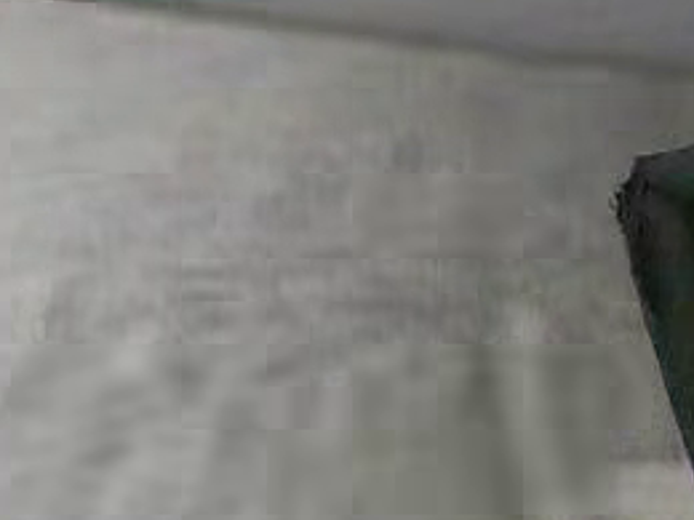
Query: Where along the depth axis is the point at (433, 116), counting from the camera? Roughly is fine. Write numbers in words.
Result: one thousand one hundred twenty-one millimetres
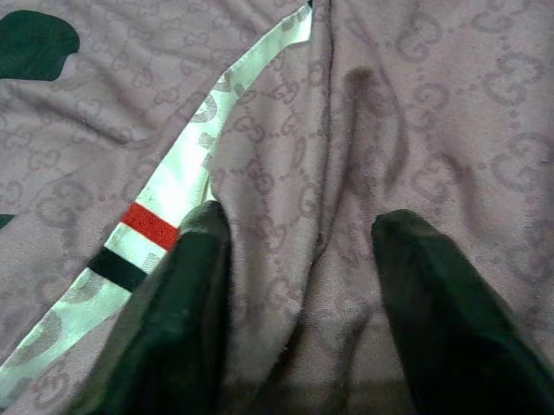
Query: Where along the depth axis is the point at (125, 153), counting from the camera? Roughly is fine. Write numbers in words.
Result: one hundred twenty-five millimetres
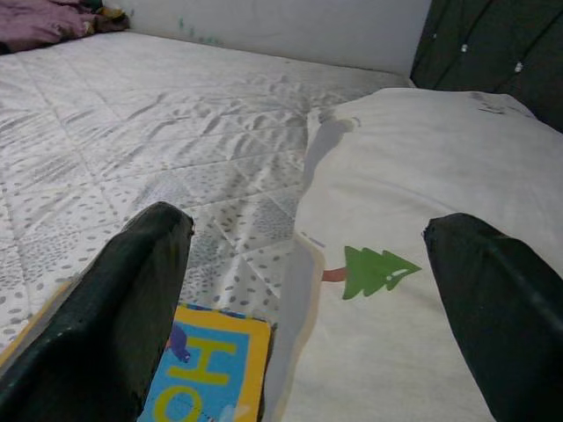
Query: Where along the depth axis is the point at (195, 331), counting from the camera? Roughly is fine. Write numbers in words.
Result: three hundred nine millimetres
